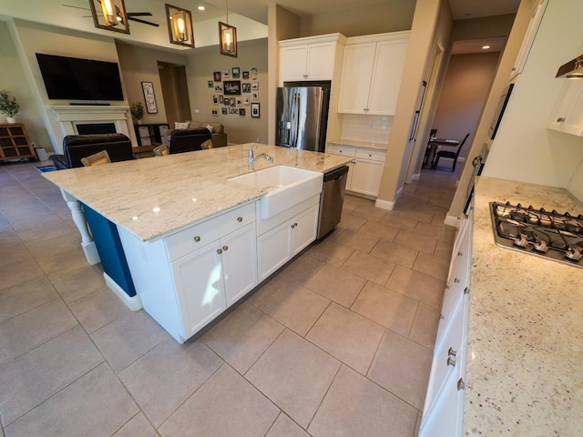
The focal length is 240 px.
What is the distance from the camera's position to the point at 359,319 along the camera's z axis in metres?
1.85

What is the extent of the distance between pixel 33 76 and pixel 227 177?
21.4 ft

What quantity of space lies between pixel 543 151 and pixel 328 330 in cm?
220

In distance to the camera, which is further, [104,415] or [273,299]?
[273,299]

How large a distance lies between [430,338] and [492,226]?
88cm

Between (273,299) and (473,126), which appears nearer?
(273,299)

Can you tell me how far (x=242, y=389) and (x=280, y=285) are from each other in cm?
88

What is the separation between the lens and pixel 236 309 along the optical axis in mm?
1887

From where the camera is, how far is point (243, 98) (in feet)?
24.1

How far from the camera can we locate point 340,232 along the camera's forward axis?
3.09 m

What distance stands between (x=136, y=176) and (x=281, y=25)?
3.59 metres

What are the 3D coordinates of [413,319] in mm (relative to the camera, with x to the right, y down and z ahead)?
(927, 767, 1862)

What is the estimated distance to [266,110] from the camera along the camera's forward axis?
7.09 m

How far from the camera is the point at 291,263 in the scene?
8.04 feet

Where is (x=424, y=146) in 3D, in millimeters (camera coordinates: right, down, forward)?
(2872, -1569, 5293)

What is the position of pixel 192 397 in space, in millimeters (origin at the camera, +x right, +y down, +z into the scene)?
(-537, 972, 1327)

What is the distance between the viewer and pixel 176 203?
4.69 ft

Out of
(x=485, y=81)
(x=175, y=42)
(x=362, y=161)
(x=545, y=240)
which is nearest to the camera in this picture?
(x=545, y=240)

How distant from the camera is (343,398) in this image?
1.35 m

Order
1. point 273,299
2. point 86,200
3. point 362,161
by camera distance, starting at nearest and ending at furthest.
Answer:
point 86,200, point 273,299, point 362,161

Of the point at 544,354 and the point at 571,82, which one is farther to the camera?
the point at 571,82

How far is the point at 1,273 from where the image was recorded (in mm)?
2176

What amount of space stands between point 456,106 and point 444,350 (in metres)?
8.48
